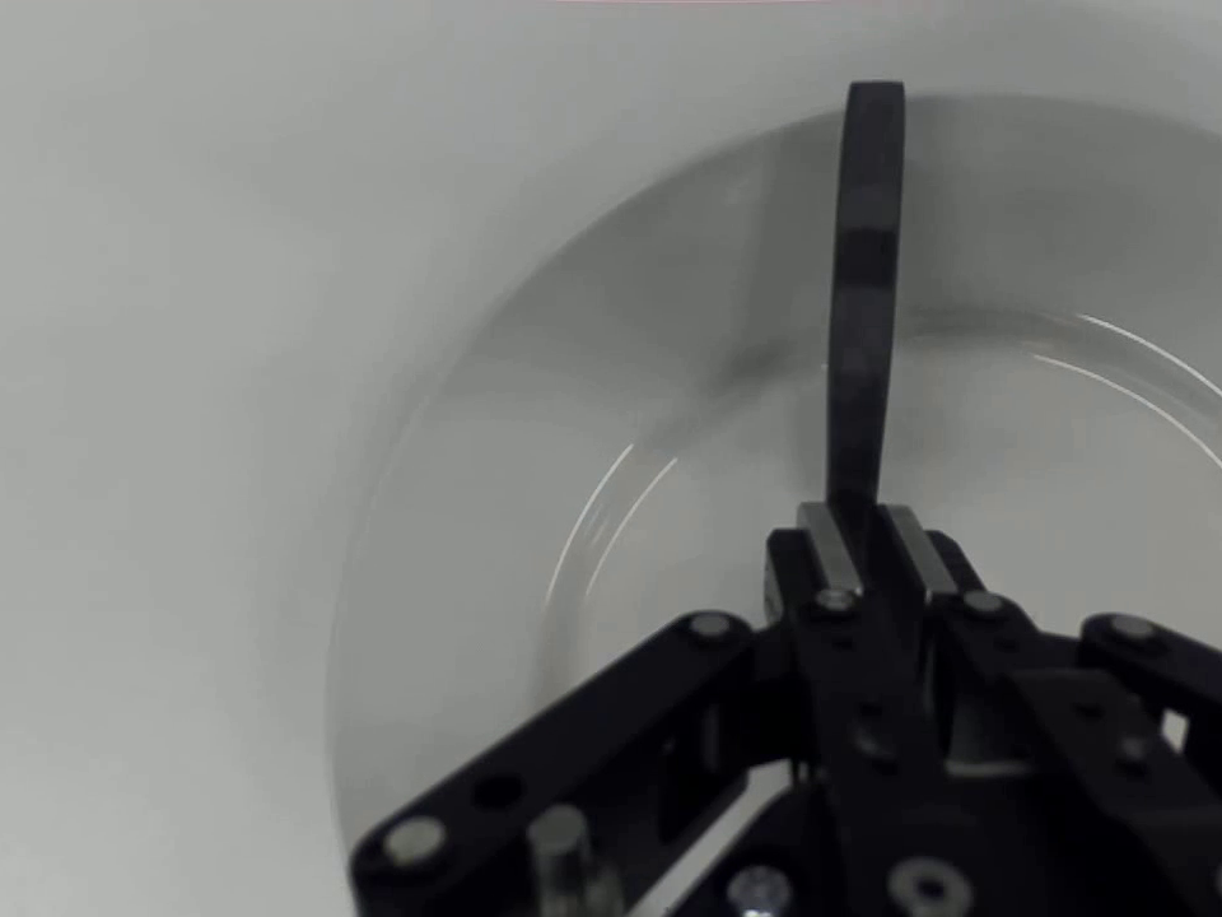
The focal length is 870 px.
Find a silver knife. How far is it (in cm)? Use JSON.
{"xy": [866, 293], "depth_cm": 15.9}
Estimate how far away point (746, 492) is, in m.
0.188
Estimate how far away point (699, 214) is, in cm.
17.3
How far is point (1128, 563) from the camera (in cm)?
18.8
